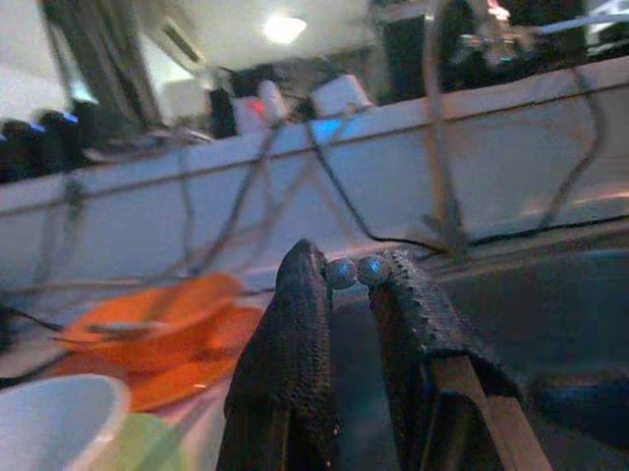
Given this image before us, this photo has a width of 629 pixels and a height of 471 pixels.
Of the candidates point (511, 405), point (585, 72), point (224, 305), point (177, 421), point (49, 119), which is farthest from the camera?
point (49, 119)

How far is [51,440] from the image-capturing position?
0.22m

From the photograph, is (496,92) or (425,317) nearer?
(425,317)

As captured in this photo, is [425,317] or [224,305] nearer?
[425,317]

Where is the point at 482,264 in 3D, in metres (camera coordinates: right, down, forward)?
(0.222, 0.038, 0.529)

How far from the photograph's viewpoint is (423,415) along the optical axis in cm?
6.1

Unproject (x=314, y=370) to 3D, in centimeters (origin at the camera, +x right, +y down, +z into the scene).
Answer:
(0.0, 2.2, 6.3)

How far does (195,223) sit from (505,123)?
0.47 meters

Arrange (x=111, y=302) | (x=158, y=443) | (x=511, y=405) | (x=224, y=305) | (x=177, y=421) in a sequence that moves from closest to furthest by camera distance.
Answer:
(x=511, y=405) < (x=158, y=443) < (x=177, y=421) < (x=224, y=305) < (x=111, y=302)

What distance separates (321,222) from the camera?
1.917 feet

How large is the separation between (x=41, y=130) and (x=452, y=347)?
742 millimetres

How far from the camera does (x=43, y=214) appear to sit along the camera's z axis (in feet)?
1.88

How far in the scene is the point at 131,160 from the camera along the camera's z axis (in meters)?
0.55

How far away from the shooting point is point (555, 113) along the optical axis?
0.56 meters

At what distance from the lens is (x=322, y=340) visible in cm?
6.8

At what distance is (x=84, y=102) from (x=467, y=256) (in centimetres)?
61.4

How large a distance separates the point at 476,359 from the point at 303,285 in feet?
0.11

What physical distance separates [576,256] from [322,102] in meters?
0.39

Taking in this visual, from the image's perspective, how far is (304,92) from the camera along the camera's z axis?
1.826ft

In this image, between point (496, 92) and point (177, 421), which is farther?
point (496, 92)

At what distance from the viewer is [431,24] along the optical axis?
48.4cm

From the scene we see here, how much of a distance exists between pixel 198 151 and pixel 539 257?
0.48 meters

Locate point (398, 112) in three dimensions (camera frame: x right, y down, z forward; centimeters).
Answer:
(11.2, -17.0, 54.0)
